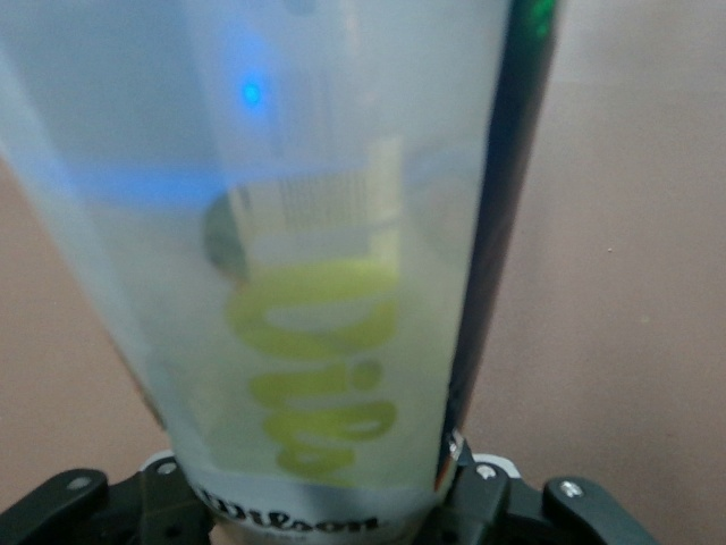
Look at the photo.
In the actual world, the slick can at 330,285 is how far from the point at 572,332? As the crow flies, the slick can at 330,285 to the point at 572,332 is 7.3 inches.
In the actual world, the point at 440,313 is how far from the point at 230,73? As the crow flies, the point at 440,313 to the point at 230,73 is 3.5 inches.
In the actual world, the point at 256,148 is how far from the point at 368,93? As the crow flies, the point at 256,148 to the point at 368,93 is 0.8 inches.
